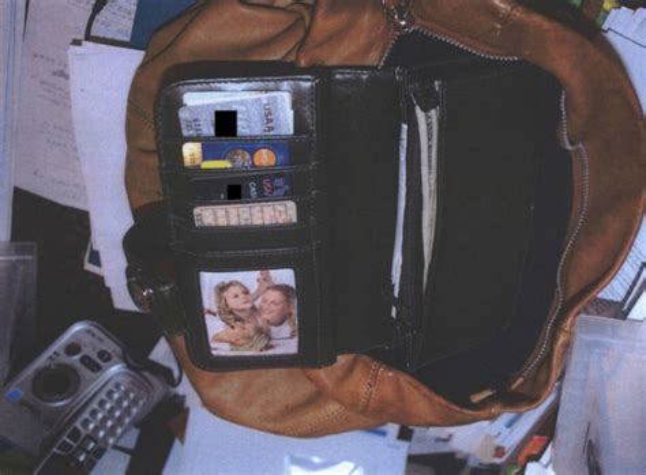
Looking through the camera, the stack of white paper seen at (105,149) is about 42.7in away.
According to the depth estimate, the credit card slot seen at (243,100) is 35.3in from the camera.
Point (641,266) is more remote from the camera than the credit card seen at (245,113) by 6.6in.
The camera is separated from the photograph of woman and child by 38.4in.
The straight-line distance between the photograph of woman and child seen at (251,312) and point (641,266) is 13.8in.
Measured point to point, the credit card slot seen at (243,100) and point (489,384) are 13.6in apart.
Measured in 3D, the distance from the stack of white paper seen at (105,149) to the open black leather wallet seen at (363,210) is 10.2in.
